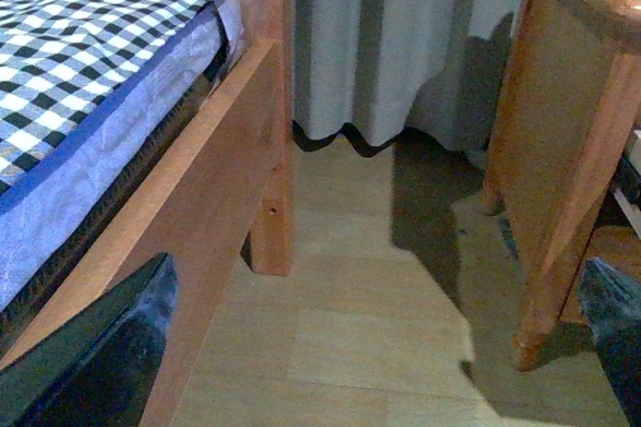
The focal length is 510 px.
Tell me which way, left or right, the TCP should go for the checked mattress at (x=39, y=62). left
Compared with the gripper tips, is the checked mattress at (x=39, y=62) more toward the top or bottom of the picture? top
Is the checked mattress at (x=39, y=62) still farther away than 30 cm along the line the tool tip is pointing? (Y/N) N
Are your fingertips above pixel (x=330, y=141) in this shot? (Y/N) N
